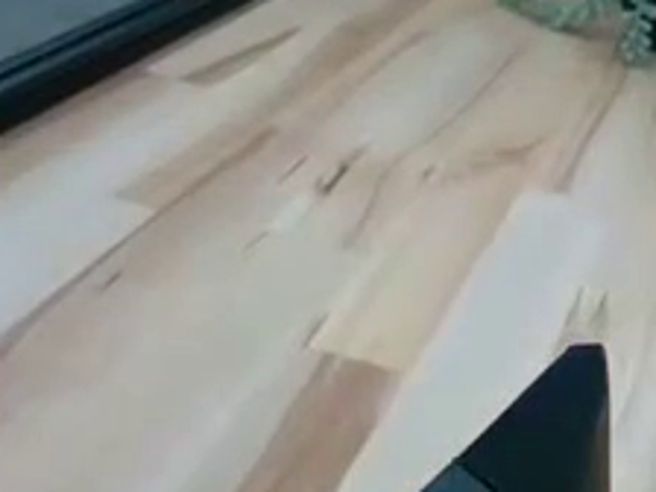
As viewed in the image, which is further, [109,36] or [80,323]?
[109,36]

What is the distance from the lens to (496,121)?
1.671 feet

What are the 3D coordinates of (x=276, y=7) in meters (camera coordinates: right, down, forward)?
(-0.030, -0.156, 0.642)

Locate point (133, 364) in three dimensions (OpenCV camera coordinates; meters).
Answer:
(-0.062, 0.039, 0.345)

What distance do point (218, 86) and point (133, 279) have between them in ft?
0.583

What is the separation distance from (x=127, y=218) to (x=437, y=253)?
5.04 inches

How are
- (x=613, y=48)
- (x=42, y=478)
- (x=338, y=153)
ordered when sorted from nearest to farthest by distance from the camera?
(x=42, y=478)
(x=338, y=153)
(x=613, y=48)

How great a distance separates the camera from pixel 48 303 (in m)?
0.375

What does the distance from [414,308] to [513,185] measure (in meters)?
0.111

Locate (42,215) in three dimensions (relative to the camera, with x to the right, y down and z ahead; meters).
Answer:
(-0.110, -0.013, 0.423)

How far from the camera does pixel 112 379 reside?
33.9cm

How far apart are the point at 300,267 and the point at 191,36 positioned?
9.72 inches

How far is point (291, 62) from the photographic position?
564 mm

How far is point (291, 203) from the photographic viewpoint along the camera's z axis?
1.425ft

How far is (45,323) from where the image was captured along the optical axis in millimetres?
364

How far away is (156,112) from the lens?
0.506 metres

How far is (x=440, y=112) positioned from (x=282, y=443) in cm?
25.7

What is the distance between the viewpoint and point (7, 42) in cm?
278.8

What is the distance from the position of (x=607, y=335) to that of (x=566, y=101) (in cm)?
21.9

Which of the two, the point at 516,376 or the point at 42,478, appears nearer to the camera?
the point at 42,478

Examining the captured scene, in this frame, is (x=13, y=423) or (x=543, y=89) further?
(x=543, y=89)

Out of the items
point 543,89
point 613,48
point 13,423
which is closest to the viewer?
point 13,423

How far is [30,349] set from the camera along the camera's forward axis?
1.158ft
